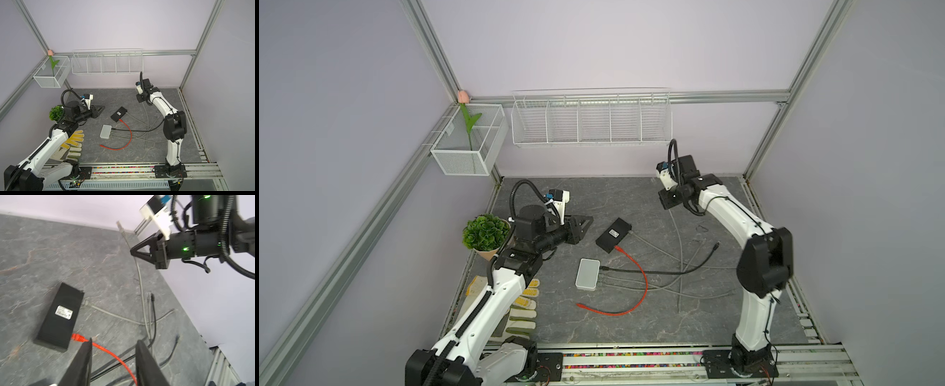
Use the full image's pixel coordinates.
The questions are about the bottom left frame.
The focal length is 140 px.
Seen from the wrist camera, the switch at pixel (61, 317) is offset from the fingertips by 11.1 centimetres to the left.
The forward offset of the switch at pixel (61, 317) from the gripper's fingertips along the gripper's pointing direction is 17.7 centimetres.
